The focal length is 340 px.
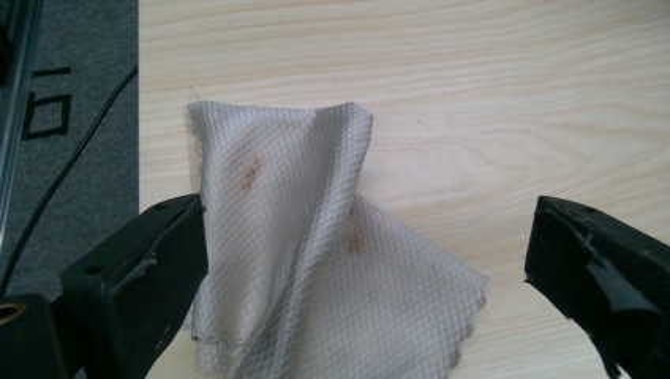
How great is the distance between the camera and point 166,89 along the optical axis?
0.199 m

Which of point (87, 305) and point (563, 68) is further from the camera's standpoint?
point (563, 68)

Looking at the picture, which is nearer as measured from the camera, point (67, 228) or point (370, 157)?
point (370, 157)

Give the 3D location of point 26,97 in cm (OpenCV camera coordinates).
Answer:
(-82.4, -24.8, 90.9)

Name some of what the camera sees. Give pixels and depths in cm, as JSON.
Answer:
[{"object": "beige waffle-weave cloth", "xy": [316, 261], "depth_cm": 12.5}]

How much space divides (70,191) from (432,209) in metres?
0.956

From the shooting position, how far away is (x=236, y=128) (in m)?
0.188

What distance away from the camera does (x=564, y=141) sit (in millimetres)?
194

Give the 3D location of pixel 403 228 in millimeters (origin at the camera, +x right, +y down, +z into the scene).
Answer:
(35, 19, 173)

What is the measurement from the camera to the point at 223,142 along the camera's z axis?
7.31 inches

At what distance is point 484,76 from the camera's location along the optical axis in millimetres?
207

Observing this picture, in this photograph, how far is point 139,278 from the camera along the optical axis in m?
0.066

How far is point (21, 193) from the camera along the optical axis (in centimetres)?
82.7

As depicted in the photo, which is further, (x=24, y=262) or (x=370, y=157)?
(x=24, y=262)

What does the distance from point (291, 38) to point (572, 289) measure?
0.197m

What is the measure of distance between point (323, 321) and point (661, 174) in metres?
0.202

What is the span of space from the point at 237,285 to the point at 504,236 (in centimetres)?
13.7

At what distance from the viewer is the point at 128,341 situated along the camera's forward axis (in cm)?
6.2
